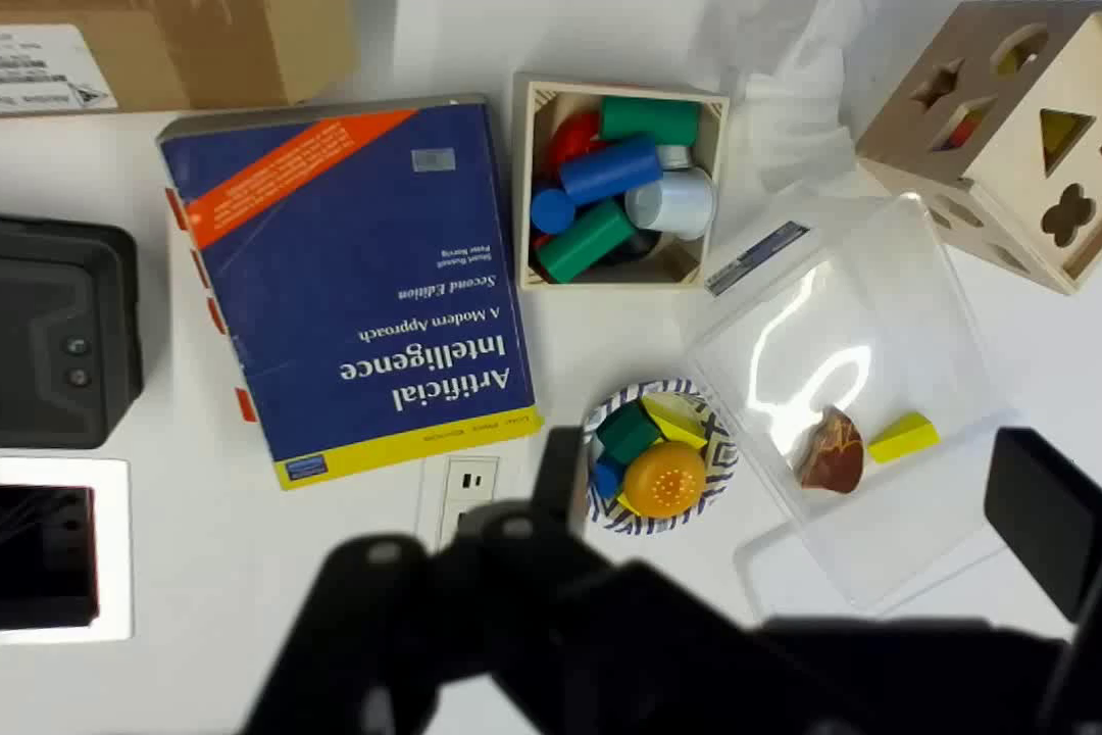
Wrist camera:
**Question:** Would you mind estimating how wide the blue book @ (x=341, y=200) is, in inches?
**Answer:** 6.9

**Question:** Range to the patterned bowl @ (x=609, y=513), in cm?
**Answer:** 60.7

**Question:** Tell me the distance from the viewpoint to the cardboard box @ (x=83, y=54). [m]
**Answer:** 0.371

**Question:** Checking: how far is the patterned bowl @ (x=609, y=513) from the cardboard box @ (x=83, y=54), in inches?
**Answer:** 17.3

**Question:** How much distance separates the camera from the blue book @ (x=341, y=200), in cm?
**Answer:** 44.1

